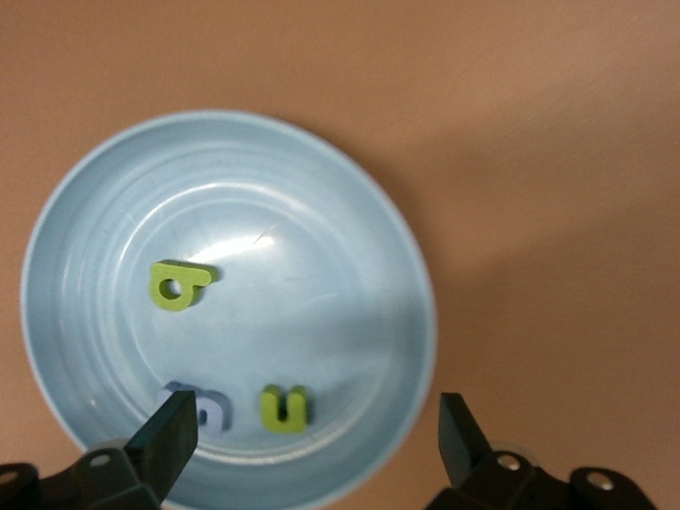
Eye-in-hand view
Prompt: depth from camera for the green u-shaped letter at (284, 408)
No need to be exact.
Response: 22 cm

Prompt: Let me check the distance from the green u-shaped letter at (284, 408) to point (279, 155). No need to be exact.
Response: 13 cm

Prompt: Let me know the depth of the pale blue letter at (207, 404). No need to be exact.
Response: 22 cm

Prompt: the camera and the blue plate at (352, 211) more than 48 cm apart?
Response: no

